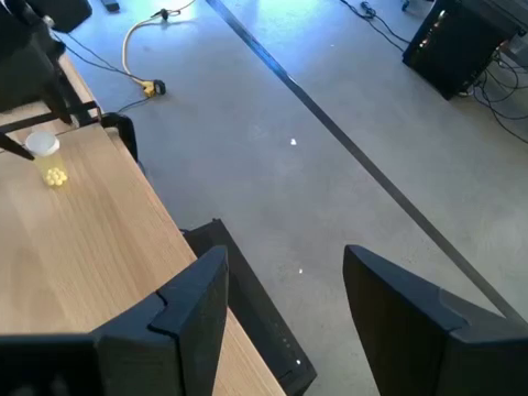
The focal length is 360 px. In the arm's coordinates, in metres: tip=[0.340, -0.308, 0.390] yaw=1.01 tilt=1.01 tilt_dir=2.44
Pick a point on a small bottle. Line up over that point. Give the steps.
Small bottle: at (42, 141)
Spot straight below the gripper: (210, 387)
Gap right in the image ~ -0.177 m
Gap up in the image ~ 0.188 m
Image right, in the arm's axes = (cos(yaw), sin(yaw)) = (cos(1.01), sin(1.01)) = (0.532, 0.847)
Image up, in the arm's axes = (-sin(yaw), cos(yaw)) = (-0.847, 0.532)
Move = gap right * image right + gap up * image up = -0.177 * (0.532, 0.847) + 0.188 * (-0.847, 0.532) = (-0.253, -0.050) m
Target = tip + move = (0.340, -0.308) + (-0.253, -0.050) = (0.087, -0.358) m
Distance to move = sqrt((-0.253)**2 + (-0.050)**2) = 0.258 m
Lined up before moving (within 0.02 m)? 0.258 >= 0.02, so no
